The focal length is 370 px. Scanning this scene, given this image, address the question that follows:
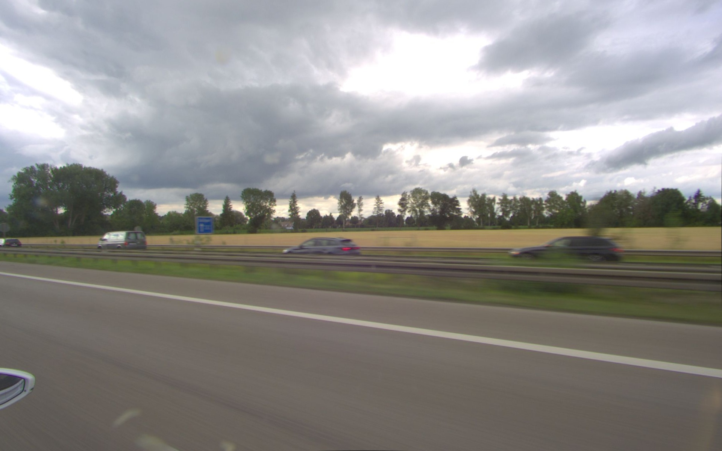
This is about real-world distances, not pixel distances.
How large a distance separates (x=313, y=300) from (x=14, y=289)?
8964mm

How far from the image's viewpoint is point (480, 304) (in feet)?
26.6

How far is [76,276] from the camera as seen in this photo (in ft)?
46.2

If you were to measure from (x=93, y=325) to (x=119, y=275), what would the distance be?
956 cm

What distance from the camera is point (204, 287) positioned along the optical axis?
10986mm

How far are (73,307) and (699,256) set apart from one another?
24.6m

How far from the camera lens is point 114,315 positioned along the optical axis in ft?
23.2

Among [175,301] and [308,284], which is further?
[308,284]

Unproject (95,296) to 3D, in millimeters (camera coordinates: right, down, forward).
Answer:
(-6834, 1594, 9488)

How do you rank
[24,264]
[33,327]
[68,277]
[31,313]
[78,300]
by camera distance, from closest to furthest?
[33,327] → [31,313] → [78,300] → [68,277] → [24,264]

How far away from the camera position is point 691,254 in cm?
1800

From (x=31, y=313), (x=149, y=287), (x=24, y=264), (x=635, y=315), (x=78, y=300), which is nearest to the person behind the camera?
(x=635, y=315)

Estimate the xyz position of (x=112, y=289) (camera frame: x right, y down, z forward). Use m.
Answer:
(-7.09, 1.58, 10.50)

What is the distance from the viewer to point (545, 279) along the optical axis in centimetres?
801

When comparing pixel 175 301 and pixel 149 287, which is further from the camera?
pixel 149 287

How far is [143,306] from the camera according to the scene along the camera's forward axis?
26.6 ft

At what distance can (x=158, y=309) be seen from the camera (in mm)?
7753

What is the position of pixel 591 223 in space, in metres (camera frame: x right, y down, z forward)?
(14.63, -0.58, 23.45)

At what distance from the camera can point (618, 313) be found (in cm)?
700

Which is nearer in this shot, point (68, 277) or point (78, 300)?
point (78, 300)

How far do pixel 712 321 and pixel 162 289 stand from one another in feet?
41.1

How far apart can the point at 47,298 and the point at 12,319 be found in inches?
97.9

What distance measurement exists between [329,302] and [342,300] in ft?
1.60
